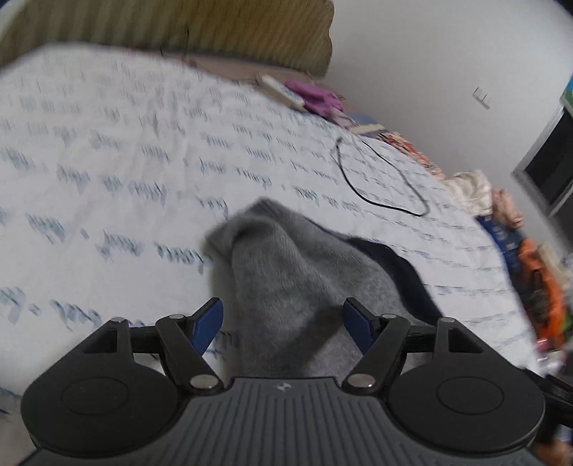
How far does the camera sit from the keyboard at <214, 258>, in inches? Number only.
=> not in this picture
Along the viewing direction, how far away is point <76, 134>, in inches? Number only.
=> 8.8
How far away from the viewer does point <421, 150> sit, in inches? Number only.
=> 71.2
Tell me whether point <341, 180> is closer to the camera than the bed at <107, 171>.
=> no
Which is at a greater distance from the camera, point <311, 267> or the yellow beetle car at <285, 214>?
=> no yellow beetle car visible
